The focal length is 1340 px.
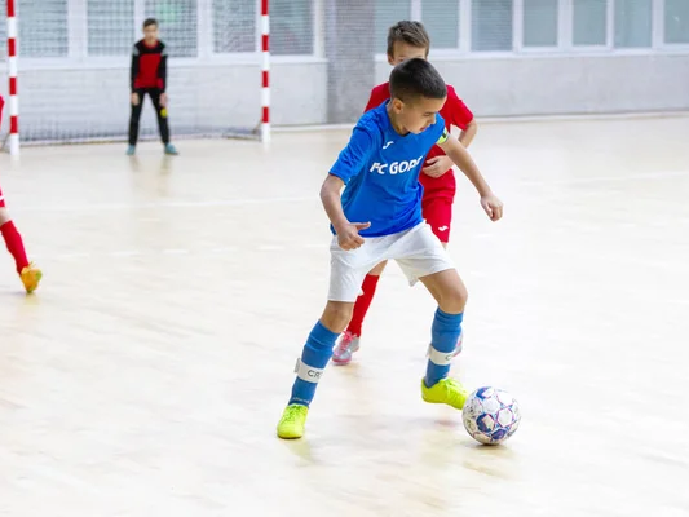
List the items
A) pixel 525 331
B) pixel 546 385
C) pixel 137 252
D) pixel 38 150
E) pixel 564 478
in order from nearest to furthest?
pixel 564 478 → pixel 546 385 → pixel 525 331 → pixel 137 252 → pixel 38 150

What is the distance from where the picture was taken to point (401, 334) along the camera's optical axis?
6.74 meters

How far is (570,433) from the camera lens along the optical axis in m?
4.99

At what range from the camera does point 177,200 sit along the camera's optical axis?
11791mm

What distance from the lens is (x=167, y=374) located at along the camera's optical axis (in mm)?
5915

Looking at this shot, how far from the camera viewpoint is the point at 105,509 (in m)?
4.16

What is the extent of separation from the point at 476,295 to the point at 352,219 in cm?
273

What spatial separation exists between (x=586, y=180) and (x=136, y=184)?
4.47 m

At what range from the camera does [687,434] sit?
4.96 meters

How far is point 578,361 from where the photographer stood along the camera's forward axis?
241 inches

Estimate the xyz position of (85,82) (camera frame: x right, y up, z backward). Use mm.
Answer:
(-3479, 2374, -18005)

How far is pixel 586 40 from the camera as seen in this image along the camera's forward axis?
75.6ft

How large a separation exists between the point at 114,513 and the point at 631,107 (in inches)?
800

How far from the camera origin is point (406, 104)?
4.75m

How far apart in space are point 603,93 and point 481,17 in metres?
2.68

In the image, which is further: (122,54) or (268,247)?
(122,54)

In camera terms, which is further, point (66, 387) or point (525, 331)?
point (525, 331)

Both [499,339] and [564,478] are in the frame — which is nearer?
[564,478]

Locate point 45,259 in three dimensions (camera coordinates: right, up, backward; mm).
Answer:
(-2002, -4, -8972)

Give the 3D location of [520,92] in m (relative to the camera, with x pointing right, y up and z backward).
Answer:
(2.93, 2.77, -22.32)

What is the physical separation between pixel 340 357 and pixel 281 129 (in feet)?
44.5

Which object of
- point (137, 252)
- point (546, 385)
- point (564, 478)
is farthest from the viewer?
point (137, 252)

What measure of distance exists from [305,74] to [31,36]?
176 inches
